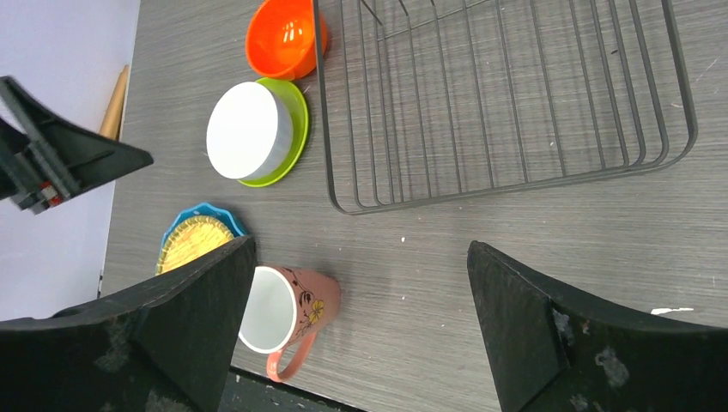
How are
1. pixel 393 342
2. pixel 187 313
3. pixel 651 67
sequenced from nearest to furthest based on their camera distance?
pixel 187 313 < pixel 651 67 < pixel 393 342

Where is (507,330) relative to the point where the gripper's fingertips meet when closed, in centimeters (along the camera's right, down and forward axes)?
(4.5, 1.9, -4.1)

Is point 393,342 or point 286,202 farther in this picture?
point 286,202

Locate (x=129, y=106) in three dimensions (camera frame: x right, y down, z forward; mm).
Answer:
(-446, -189, 692)

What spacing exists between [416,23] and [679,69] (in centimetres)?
26.3

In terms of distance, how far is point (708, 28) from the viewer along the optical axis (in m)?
0.300

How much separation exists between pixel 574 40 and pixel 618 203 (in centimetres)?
15.8

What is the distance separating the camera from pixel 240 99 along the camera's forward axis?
449 mm

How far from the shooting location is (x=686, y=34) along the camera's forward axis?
30.6 cm

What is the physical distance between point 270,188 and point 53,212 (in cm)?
47.1

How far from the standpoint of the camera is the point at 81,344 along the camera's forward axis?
0.061m

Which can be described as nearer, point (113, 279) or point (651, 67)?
point (651, 67)

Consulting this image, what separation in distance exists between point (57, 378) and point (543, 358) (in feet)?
0.313

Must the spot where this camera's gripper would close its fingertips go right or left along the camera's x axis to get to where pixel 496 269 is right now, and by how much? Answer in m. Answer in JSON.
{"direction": "right", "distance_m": 0.045}

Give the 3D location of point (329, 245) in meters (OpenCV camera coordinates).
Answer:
(-0.044, 0.046, 0.448)

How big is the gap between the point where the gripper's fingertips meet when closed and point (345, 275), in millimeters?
292

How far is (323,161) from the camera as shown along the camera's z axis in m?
0.466

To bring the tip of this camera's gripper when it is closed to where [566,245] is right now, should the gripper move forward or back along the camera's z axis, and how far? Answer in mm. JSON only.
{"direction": "forward", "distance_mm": 182}

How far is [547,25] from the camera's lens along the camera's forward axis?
0.358m

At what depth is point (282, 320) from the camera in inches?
14.77

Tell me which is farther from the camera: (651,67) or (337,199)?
(337,199)

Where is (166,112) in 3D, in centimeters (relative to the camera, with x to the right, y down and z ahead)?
(-34.4, -16.2, 63.4)

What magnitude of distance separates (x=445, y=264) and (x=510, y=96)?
18.1cm

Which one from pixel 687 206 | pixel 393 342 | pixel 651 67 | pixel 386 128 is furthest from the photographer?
pixel 386 128

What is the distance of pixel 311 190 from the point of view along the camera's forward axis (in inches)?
18.52

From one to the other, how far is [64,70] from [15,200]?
0.507 meters

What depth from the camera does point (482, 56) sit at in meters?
0.385
